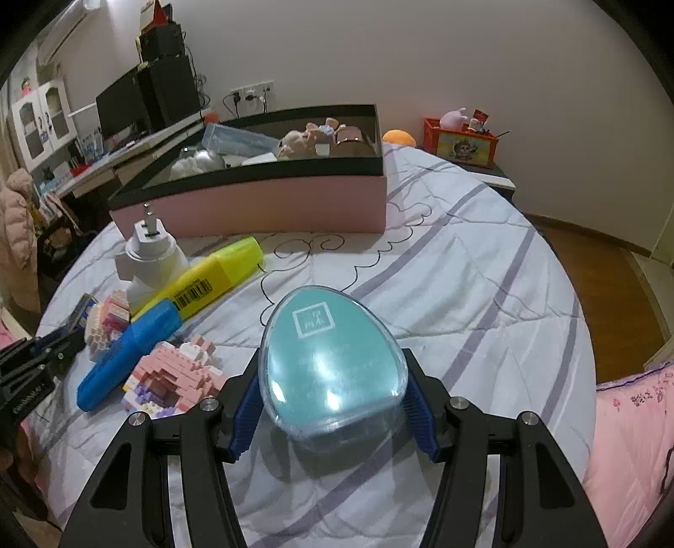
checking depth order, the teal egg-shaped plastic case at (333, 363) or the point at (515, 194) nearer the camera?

It looks like the teal egg-shaped plastic case at (333, 363) is nearer.

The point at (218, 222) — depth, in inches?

Somewhere near 7.7 inches.

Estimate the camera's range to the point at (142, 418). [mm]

That's 60 millimeters.

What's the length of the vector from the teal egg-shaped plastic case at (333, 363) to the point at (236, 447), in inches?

That's roughly 1.8 inches.

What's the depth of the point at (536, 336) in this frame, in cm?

The point at (536, 336) sits about 11.3 centimeters away.

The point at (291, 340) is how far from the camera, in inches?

Its depth is about 3.9 inches.

